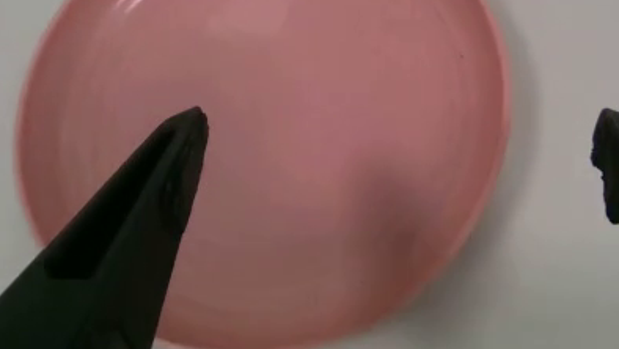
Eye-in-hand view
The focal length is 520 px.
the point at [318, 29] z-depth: 20 centimetres
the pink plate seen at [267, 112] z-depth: 20 centimetres
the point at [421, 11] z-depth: 19 centimetres
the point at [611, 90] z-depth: 17 centimetres
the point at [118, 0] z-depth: 21 centimetres
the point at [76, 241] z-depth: 9 centimetres
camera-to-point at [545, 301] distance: 16 centimetres
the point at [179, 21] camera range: 21 centimetres
